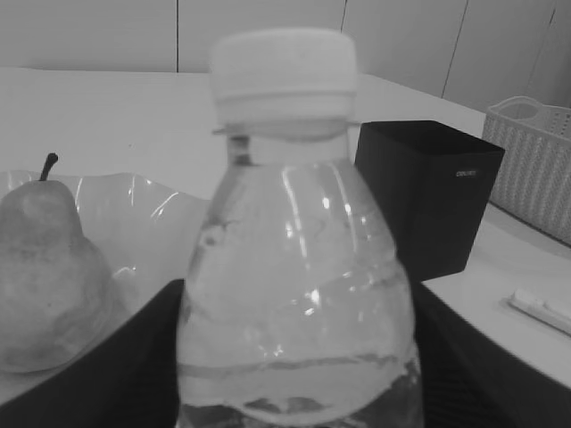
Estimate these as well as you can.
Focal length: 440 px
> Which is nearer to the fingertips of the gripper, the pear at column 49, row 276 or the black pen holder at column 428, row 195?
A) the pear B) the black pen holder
A)
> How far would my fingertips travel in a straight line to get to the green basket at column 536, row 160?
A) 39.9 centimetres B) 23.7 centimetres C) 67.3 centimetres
A)
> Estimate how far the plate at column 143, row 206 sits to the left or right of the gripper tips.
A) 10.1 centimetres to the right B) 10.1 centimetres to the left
B)
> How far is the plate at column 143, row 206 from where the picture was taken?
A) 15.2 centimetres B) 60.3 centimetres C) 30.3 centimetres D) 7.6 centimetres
C)
